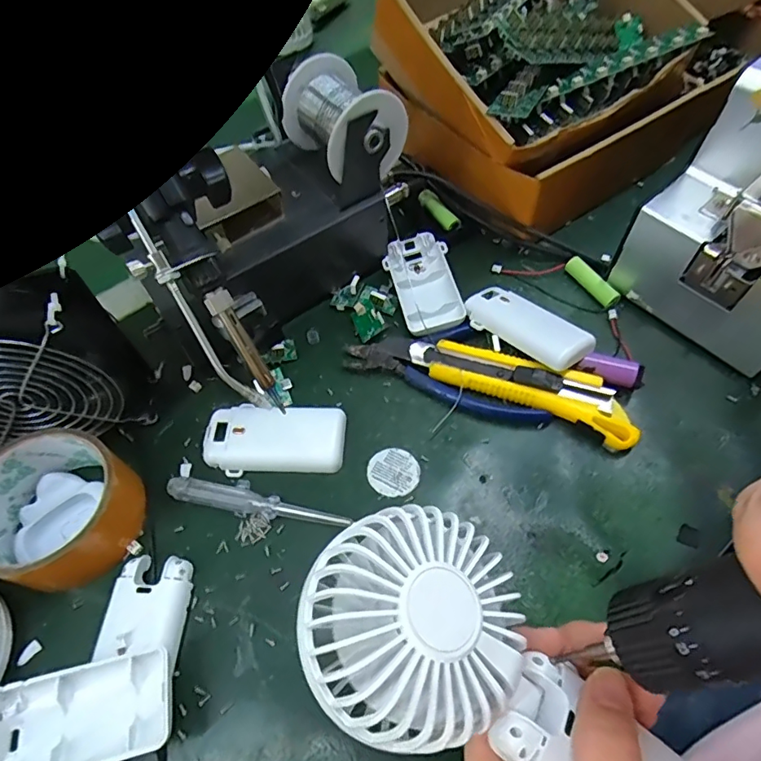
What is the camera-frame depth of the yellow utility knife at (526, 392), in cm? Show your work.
Edge pixels: (412, 344), (640, 436)
Actual size across the line of sight ≈ 17.0 cm
Size in pixels = √((640 − 412)² + (436 − 344)²) = 246 px
Focal length ≈ 510 px
Distance = focal length × actual size / size in pixels = 510 × 17.0 / 246 = 35.2 cm
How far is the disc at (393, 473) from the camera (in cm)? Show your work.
Edge pixels: (366, 473), (420, 473)
Actual size across the line of sight ≈ 3.6 cm
Size in pixels = 420 − 366 = 54 px
Distance = focal length × actual size / size in pixels = 510 × 3.6 / 54 = 34.0 cm
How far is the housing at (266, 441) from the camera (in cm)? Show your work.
Edge pixels: (203, 438), (345, 438)
Actual size across the line of sight ≈ 9.5 cm
Size in pixels = 345 − 203 = 142 px
Distance = focal length × actual size / size in pixels = 510 × 9.5 / 142 = 34.1 cm
